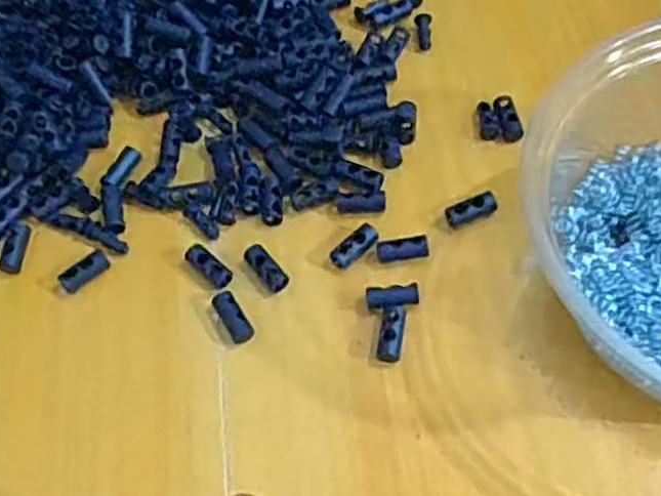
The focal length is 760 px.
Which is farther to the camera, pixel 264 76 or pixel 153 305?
pixel 264 76

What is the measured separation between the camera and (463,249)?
0.899ft

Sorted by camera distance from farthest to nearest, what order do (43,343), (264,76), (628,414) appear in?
(264,76)
(43,343)
(628,414)

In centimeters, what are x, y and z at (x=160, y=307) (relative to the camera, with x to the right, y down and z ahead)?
(-6.1, 2.1, 27.2)

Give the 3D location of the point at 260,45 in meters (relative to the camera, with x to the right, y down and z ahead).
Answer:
(-0.029, -0.083, 0.314)

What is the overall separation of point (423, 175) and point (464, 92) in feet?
0.148

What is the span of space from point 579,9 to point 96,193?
21.6cm

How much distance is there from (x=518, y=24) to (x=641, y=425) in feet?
0.579

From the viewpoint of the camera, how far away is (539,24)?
1.061 feet

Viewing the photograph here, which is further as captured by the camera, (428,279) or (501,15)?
(501,15)

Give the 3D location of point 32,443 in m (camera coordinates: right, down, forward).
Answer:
(-0.097, 0.063, 0.249)

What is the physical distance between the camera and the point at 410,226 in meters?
0.279

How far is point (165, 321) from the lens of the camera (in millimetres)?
270

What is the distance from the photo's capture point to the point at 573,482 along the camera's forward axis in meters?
0.230

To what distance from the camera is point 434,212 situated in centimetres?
28.2

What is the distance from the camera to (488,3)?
0.331 metres

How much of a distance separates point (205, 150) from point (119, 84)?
0.155 feet

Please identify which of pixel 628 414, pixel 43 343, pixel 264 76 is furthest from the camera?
pixel 264 76

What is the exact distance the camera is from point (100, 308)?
27.3cm

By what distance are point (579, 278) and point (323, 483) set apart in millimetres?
103

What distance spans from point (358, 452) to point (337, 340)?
1.53 inches

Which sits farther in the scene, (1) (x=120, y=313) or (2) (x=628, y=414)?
(1) (x=120, y=313)

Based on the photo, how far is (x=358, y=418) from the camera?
24.7cm
